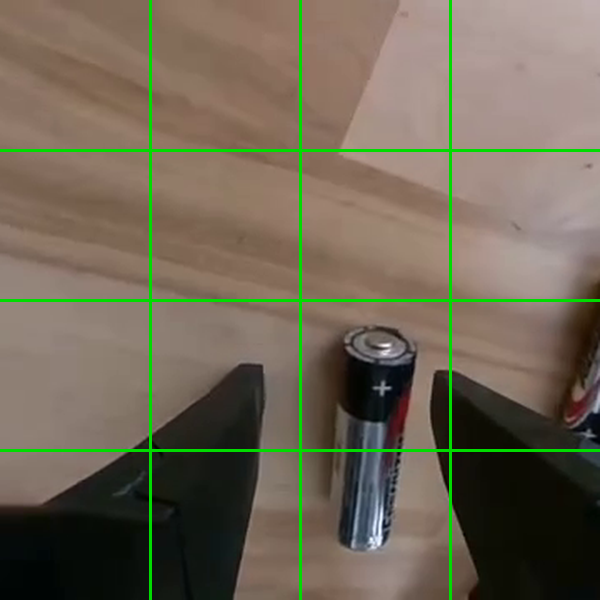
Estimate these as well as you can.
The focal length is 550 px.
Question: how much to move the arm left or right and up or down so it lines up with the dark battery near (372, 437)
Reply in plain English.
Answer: 0.2 inches to the right and 0.3 inches down, then it's aligned.

